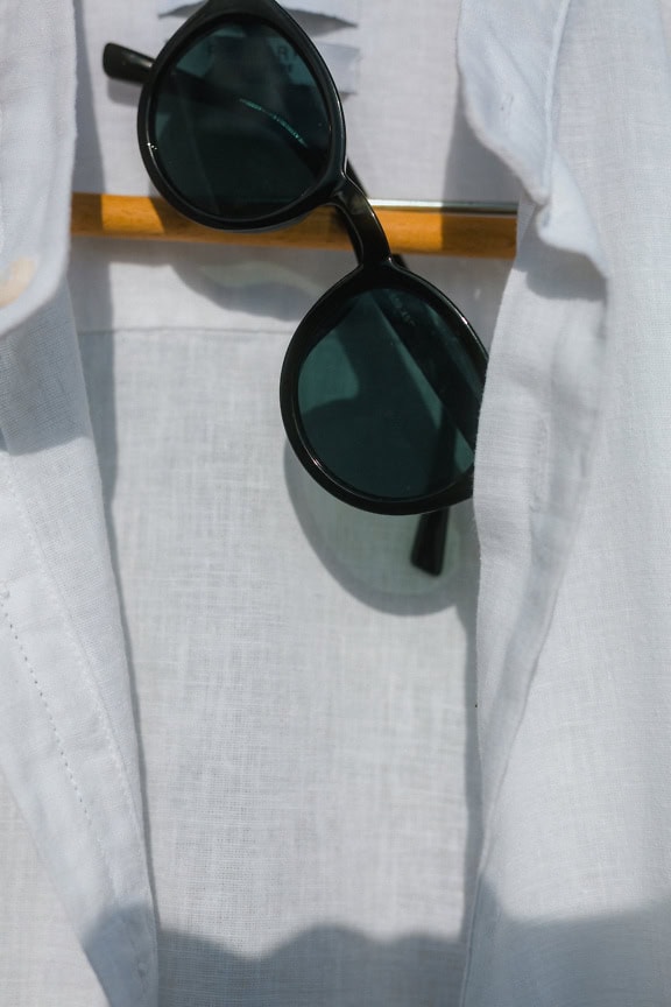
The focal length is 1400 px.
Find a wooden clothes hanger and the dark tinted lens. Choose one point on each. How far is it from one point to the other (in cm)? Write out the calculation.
Wooden clothes hanger: at (313, 227), depth ~ 33.0 cm
Dark tinted lens: at (391, 396), depth ~ 32.6 cm
Offset in the image plane ~ 4.4 cm
Depth offset = 33.0 - 32.6 = 0.4 cm
Distance = sqrt(offset in the image plane**2 + depth offset**2) = sqrt(4.4**2 + 0.4**2) = 4.4 cm
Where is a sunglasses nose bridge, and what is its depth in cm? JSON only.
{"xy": [361, 223], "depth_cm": 31.9}
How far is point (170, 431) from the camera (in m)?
0.34
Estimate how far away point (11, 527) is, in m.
0.31
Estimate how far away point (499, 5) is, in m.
0.30
